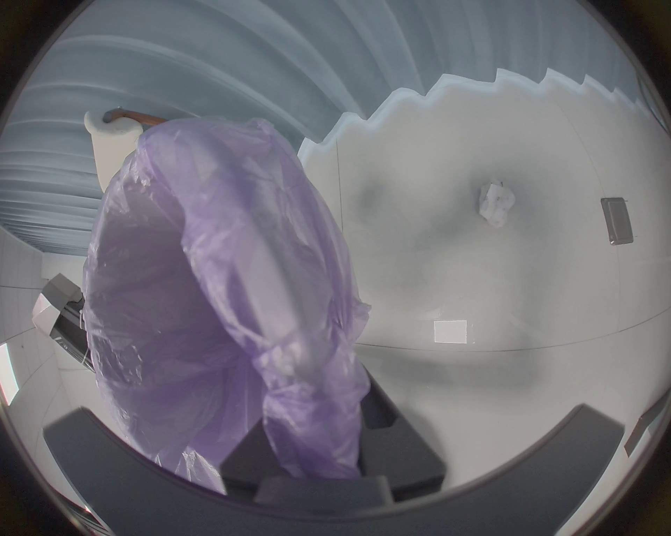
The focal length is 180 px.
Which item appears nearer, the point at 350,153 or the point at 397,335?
the point at 397,335

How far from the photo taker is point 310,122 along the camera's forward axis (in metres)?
0.53

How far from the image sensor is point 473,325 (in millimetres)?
343

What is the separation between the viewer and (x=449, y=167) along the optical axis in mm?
389

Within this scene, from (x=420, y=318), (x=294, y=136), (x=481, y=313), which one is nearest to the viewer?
(x=481, y=313)

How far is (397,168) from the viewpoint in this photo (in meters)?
0.47

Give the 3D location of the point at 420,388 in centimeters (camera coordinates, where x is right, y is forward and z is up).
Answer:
(22.8, 39.5, -31.7)

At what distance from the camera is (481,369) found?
0.32 m

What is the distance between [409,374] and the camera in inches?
16.46

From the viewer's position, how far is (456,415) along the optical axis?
0.33 m

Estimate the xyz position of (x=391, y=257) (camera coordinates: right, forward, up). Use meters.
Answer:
(0.152, 0.475, 0.030)

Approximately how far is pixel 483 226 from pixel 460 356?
0.31 meters

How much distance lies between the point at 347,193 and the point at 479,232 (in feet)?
1.30

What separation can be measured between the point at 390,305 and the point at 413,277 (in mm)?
96

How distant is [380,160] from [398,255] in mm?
307

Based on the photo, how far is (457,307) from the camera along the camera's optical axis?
14.51 inches

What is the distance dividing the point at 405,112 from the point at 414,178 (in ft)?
0.86

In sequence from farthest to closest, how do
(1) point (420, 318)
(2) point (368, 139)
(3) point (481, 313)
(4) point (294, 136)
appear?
(4) point (294, 136) > (2) point (368, 139) > (1) point (420, 318) > (3) point (481, 313)

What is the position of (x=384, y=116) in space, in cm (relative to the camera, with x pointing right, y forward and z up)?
(17.1, 49.6, 52.3)

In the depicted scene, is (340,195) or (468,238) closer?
(468,238)

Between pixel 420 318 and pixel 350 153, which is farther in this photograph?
pixel 350 153

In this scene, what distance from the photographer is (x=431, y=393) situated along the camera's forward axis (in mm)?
377

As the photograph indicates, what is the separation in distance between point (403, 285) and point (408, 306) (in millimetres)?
56
